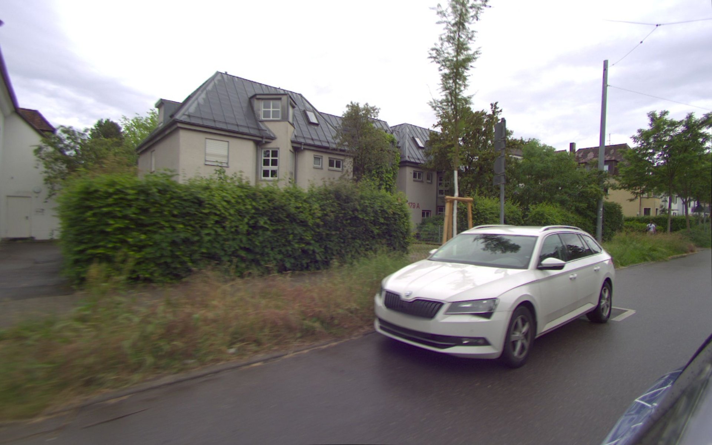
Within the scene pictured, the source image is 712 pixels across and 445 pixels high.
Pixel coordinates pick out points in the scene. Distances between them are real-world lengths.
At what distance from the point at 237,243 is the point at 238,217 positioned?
1.89 feet

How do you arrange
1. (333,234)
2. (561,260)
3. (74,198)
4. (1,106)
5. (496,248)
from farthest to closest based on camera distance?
1. (1,106)
2. (333,234)
3. (74,198)
4. (496,248)
5. (561,260)

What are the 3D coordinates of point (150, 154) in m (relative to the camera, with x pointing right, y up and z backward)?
(-12.38, 3.74, -22.63)

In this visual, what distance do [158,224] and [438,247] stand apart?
17.7ft

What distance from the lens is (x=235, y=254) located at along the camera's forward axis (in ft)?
27.2

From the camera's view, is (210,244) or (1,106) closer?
(210,244)

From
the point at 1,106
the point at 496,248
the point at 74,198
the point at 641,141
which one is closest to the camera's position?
the point at 496,248

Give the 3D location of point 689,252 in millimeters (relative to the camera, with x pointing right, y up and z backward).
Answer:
(18168, -1764, -19785)

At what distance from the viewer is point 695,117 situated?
2099 cm

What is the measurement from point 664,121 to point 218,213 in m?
25.5

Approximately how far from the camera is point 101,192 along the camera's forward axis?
22.2 ft

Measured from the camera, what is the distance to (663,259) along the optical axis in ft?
50.7

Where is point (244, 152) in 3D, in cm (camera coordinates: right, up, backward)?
(-565, 335, -1950)

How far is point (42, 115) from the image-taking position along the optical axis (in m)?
24.3

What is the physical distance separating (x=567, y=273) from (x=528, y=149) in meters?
21.2

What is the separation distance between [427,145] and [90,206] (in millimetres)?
23381

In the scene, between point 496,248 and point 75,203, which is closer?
point 496,248

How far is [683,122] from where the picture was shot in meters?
21.3

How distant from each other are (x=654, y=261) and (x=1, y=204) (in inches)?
1198

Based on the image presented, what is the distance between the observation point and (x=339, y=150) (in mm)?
21109

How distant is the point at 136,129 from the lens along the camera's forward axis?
29313 mm

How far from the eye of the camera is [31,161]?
64.1 feet

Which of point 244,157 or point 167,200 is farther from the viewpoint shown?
point 244,157
